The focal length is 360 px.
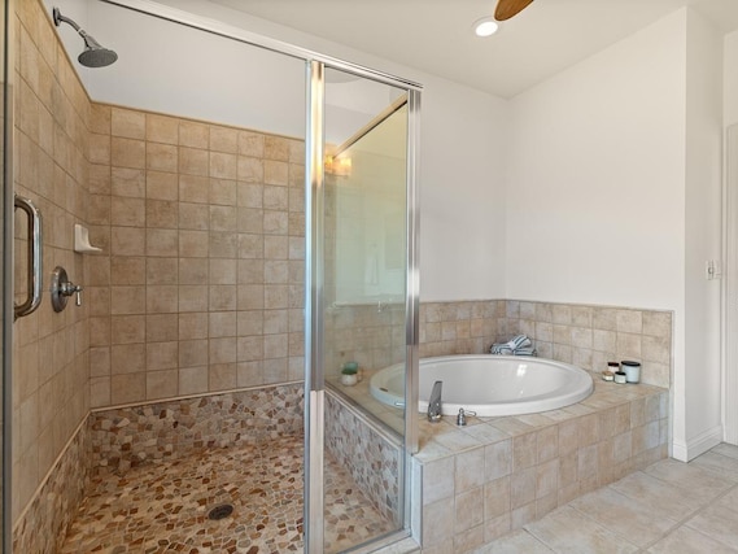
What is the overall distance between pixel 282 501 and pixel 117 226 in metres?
1.68

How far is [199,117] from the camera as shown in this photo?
7.00 ft

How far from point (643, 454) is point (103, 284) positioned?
3.10 m

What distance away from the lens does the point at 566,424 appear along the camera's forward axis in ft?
5.39

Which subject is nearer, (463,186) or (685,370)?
(685,370)

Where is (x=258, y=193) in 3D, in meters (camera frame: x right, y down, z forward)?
(-0.72, -0.54, 2.31)

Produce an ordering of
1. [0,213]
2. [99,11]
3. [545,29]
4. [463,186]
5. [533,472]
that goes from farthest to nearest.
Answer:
[463,186]
[545,29]
[99,11]
[533,472]
[0,213]

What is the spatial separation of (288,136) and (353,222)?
121cm

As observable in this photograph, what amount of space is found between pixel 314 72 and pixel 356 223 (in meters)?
0.58

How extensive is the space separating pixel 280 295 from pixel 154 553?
4.62ft

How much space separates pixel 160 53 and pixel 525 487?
9.49 feet

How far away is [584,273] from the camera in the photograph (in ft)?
8.34

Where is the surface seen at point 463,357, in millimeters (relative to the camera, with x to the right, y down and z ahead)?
(683, 581, 2573)

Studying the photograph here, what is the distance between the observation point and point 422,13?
2113mm

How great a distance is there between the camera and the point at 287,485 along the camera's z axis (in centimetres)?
184

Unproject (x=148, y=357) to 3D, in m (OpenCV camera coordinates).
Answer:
(-1.27, 0.46, 2.03)

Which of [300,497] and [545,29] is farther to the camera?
[545,29]

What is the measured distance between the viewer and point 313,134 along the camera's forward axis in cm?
124

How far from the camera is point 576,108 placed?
2.60 m

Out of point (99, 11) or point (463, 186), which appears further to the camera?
point (463, 186)

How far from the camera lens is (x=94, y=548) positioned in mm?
1404

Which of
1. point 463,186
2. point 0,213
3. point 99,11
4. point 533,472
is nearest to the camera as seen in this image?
point 0,213

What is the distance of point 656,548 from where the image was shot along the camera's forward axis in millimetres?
1389
